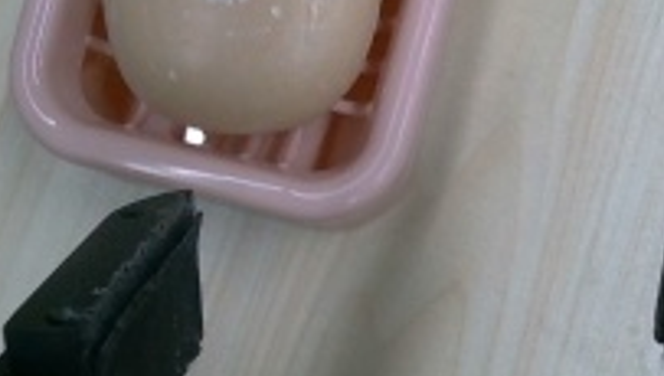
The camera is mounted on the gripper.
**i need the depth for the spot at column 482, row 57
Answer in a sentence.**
Seen from the camera, the spot at column 482, row 57 lies at a depth of 17.2 cm.

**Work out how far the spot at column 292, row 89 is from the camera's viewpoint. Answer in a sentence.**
The distance from the camera to the spot at column 292, row 89 comes out to 13.8 cm.

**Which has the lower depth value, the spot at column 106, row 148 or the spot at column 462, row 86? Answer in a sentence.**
Looking at the spot at column 106, row 148 and the spot at column 462, row 86, the camera sits closer to the spot at column 106, row 148.

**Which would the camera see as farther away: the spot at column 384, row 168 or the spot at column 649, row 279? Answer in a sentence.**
Comparing the spot at column 384, row 168 with the spot at column 649, row 279, the object at greater depth is the spot at column 649, row 279.

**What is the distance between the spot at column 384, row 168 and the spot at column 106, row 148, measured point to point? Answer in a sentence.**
As the crow flies, the spot at column 384, row 168 to the spot at column 106, row 148 is 5.6 cm.

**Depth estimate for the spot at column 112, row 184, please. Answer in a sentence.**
The camera depth at the spot at column 112, row 184 is 17.9 cm.

